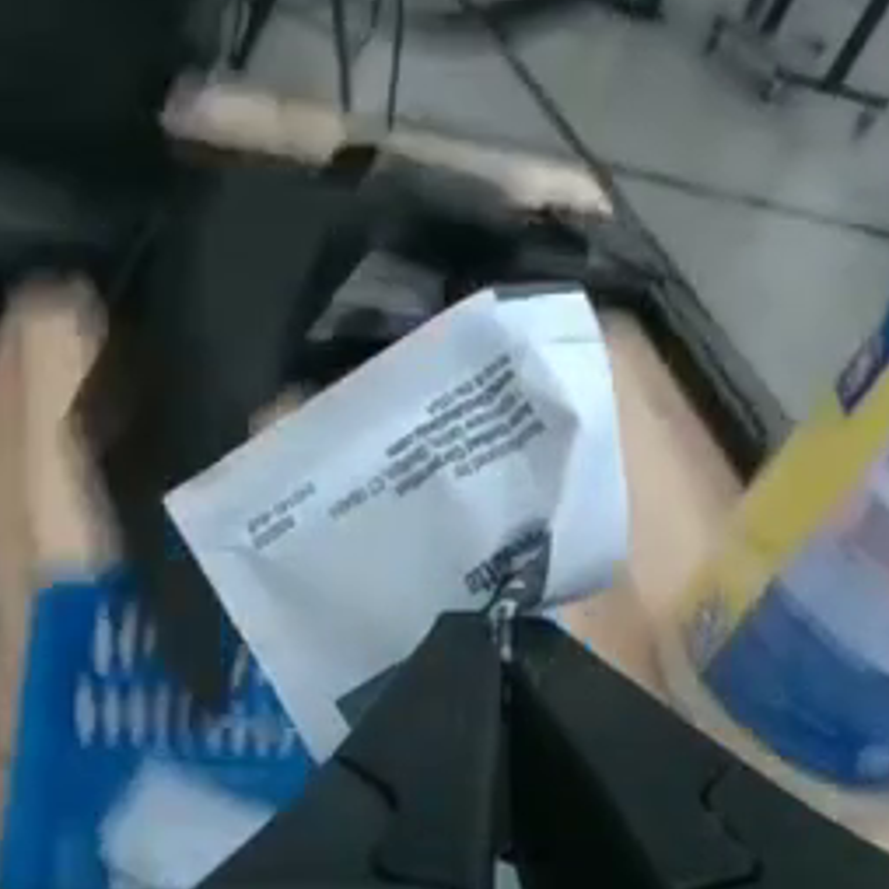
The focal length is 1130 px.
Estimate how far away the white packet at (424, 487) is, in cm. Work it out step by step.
Actual span: about 2.6 cm
Opposite edges: (353, 371), (492, 598)
Span in the image = sqrt((492 - 353)^2 + (598 - 371)^2) = 266 px
Distance = focal length * actual span / span in the image = 1130 * 2.6 / 266 = 11.0 cm
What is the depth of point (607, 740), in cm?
7.7
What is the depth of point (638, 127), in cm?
365.4
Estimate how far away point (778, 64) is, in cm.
481.5
